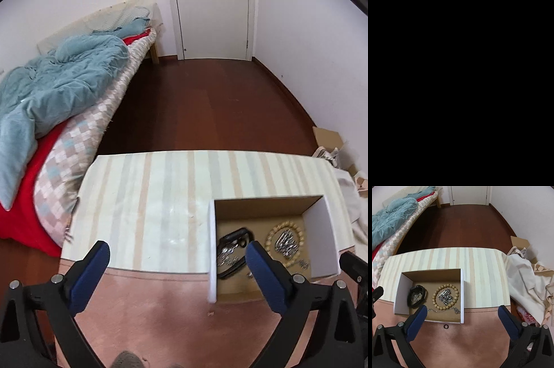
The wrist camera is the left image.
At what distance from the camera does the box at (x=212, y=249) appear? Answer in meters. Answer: 0.174 m.
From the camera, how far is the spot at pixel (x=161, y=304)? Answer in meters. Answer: 0.201 m.
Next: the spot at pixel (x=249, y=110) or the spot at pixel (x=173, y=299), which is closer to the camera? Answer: The spot at pixel (x=173, y=299).
